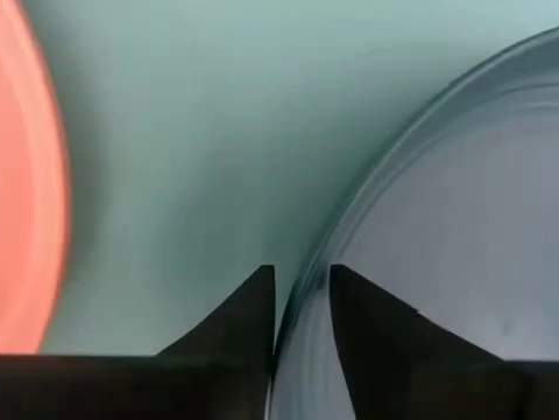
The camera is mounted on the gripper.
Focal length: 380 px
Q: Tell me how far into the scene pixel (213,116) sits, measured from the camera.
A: 0.112 meters.
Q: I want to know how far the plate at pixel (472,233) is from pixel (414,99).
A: 0.049 meters.
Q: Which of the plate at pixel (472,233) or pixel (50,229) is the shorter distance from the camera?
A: Pixel (50,229).
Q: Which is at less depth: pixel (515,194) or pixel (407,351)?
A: Pixel (407,351).
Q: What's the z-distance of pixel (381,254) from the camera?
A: 0.121 meters.
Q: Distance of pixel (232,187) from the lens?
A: 0.119 meters.
